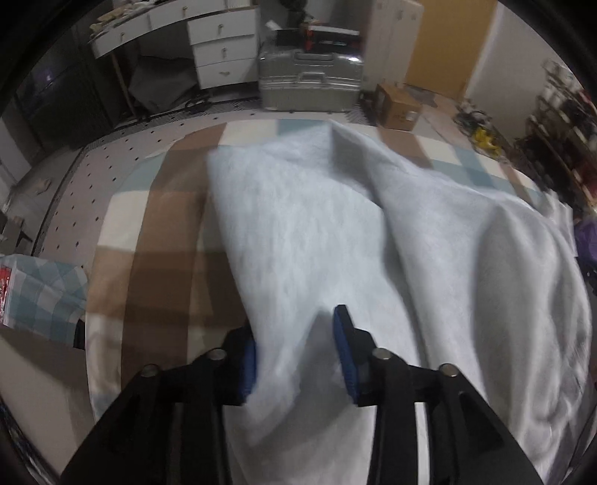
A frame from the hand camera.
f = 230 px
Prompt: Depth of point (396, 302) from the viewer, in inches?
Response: 5.1 in

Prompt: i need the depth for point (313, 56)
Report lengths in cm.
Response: 69.8 cm

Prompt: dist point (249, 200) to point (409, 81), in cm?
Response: 193.9 cm

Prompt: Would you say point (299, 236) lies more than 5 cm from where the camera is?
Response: yes

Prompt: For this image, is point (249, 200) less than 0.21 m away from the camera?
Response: yes

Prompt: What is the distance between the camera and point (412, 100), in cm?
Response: 82.4 cm

